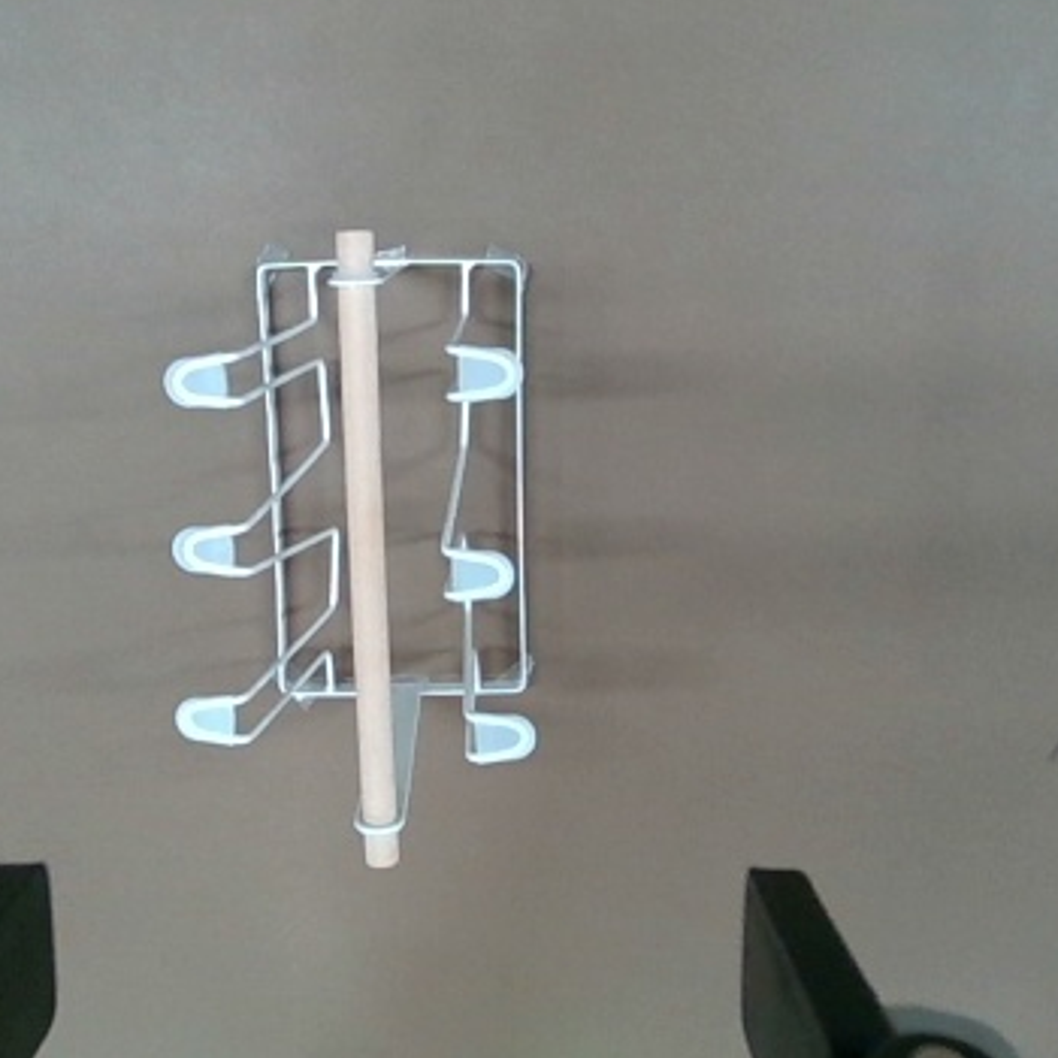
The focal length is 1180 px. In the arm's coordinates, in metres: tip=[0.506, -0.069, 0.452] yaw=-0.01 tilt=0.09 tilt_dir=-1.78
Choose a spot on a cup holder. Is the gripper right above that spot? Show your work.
Cup holder: pixel (358, 530)
Where the gripper would land: (466, 467)
Offset right in the image ≈ -0.036 m
Offset up in the image ≈ 0.003 m
Image right, in the arm's axes = (cos(yaw), sin(yaw)) = (cos(-0.01), sin(-0.01)) = (1.000, -0.010)
Image up, in the arm's axes = (-sin(yaw), cos(yaw)) = (0.010, 1.000)
Move = offset right × image right + offset up × image up = -0.036 × (1.000, -0.010) + 0.003 × (0.010, 1.000) = (-0.036, 0.003) m
Target = tip + move = (0.506, -0.069) + (-0.036, 0.003) = (0.470, -0.066) m
Distance to move = √((-0.036)² + 0.003²) = 0.036 m
Lined up (within 0.02 m)? 0.036 ≥ 0.02, so no
